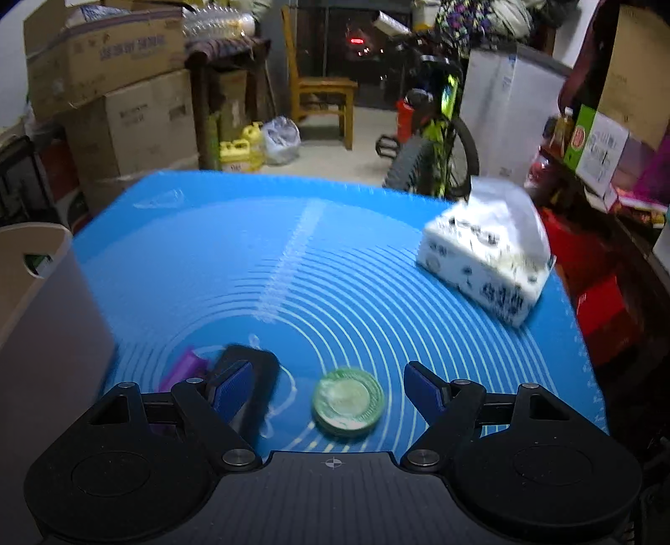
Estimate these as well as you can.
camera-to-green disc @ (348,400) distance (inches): 7.9
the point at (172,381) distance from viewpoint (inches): 7.2
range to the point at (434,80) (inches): 24.2
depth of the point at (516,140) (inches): 39.0
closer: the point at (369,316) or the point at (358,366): point at (358,366)
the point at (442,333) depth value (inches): 10.5
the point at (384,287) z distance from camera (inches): 12.0
